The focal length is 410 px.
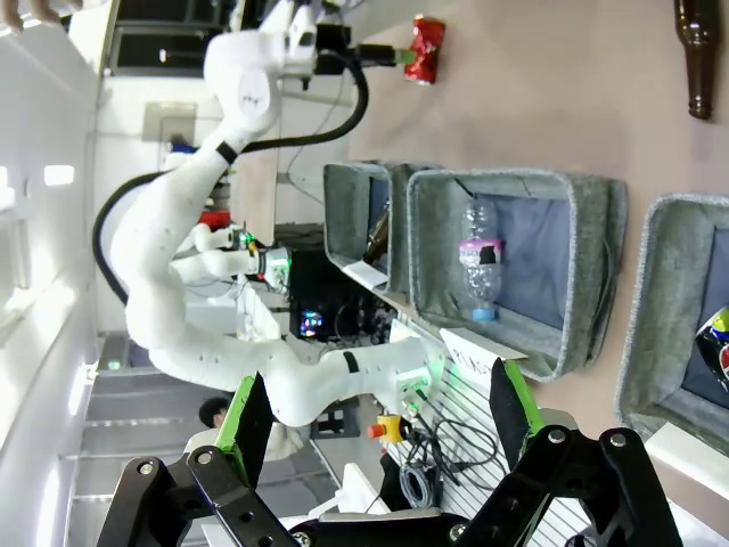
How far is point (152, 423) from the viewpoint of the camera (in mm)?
3980

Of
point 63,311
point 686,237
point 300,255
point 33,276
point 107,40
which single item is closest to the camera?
point 686,237

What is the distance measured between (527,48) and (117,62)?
6.397 m

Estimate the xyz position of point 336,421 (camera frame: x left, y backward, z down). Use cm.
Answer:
(20.6, -294.1, 102.8)

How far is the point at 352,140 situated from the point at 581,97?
2.165 ft

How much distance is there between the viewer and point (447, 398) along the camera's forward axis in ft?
3.019

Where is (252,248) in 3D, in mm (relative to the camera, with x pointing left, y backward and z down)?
(561, -2025, -160)

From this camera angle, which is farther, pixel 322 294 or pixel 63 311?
pixel 63 311

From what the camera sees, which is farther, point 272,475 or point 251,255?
point 272,475

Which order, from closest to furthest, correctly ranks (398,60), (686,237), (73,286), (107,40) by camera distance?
(686,237) → (398,60) → (73,286) → (107,40)

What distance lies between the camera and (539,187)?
1.556 ft

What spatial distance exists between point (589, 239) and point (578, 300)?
61mm

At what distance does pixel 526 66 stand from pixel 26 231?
3526 mm

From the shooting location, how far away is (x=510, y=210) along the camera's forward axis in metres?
0.551

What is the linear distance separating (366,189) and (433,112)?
262 millimetres

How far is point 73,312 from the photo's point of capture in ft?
13.179

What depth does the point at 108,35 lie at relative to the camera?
14.670 feet

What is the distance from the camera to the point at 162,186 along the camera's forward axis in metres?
0.582

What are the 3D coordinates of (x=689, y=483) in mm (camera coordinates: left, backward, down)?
(-345, -304, 215)

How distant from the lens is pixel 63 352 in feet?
11.413

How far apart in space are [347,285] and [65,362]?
11.440ft

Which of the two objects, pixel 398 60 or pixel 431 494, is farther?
pixel 431 494

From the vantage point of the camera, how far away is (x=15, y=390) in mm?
2181
